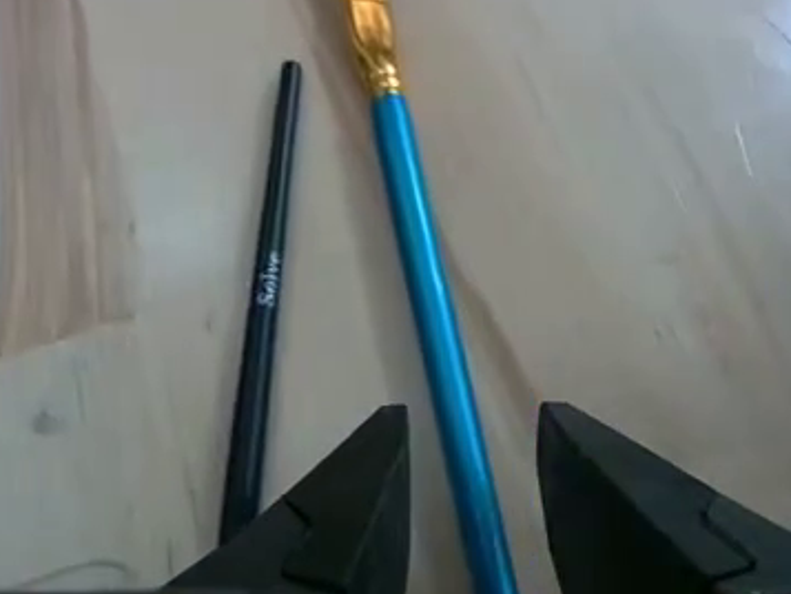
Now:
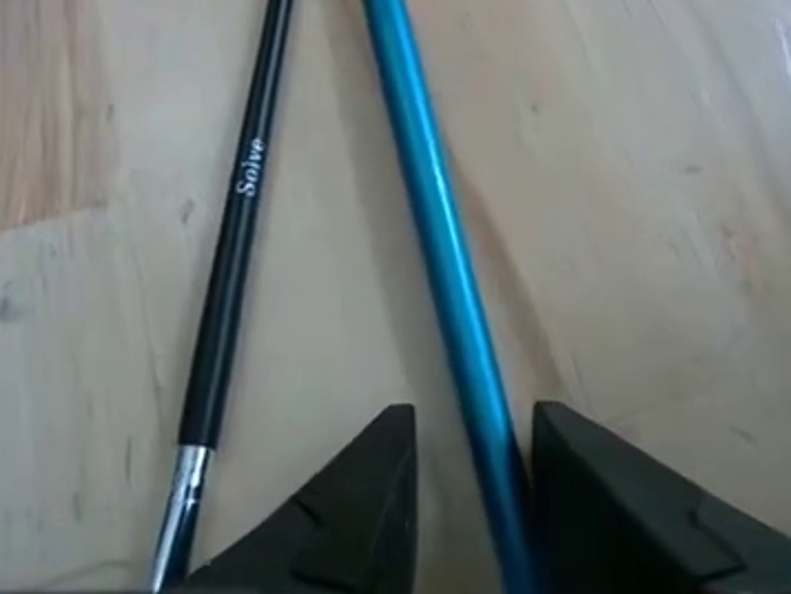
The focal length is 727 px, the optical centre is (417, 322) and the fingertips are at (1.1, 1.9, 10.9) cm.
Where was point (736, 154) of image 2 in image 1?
[707, 244]
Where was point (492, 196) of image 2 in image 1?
[494, 299]
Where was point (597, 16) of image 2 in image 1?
[575, 122]
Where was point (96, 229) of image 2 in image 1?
[125, 341]
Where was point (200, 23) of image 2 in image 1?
[211, 140]
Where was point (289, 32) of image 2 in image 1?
[295, 146]
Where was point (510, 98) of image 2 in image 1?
[503, 202]
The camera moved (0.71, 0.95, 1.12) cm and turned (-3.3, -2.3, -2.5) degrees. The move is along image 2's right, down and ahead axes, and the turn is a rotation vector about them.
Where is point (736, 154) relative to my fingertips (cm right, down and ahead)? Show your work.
Match in image 1: (707, 244)
Lens distortion: small
Without the rotation = (707, 244) rotated by (3.3, 2.3, 2.5) degrees = (748, 213)
Shift in y = 213 - 154 = 59 px
Pixels from centre = 213 - 322 = -109 px
Depth = (focal length * move down - pixels from centre * move ahead) / shift = (727 * 0.95 - (-109) * 1.12) / 59 = (690.65 - (-122.08)) / 59 = 812.73 / 59 = 13.8 cm
Right of the camera = (x - centre x) * depth / focal length = (736 - 417) * 13.8 / 727 = 6.1 cm
Down from the camera = (y - centre y) * depth / focal length = (154 - 322) * 13.8 / 727 = -3.2 cm
From the fingertips = (right, down, depth) - fingertips = (6.1, -3.2, 13.8) - (1.1, 1.9, 10.9) = (5.0, -5.1, 2.9) cm
Is that point where the fingertips would close? no
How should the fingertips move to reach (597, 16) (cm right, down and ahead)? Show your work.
Match in image 1: (575, 122)
Lens distortion: small
Without the rotation = (575, 122) rotated by (3.3, 2.3, 2.5) degrees = (619, 82)
Shift in y = 82 - 16 = 66 px
Pixels from centre = 82 - 322 = -240 px
Depth = (focal length * move down - pixels from centre * move ahead) / shift = (727 * 0.95 - (-240) * 1.12) / 66 = (690.65 - (-268.8)) / 66 = 959.45 / 66 = 14.5 cm
Right of the camera = (x - centre x) * depth / focal length = (597 - 417) * 14.5 / 727 = 3.6 cm
Down from the camera = (y - centre y) * depth / focal length = (16 - 322) * 14.5 / 727 = -6.1 cm
From the fingertips = (right, down, depth) - fingertips = (3.6, -6.1, 14.5) - (1.1, 1.9, 10.9) = (2.5, -8.0, 3.6) cm
Is that point where the fingertips would close? no
